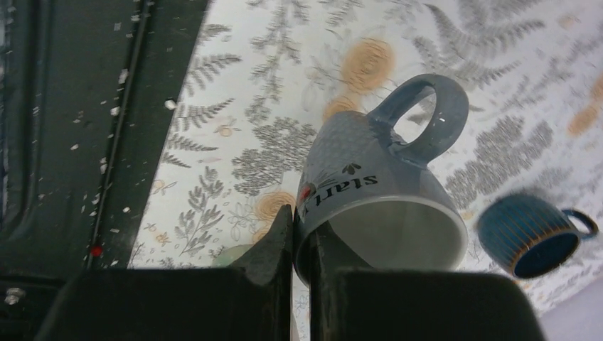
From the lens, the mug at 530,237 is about 0.30 m away.
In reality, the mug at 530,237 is 0.08 m wide.
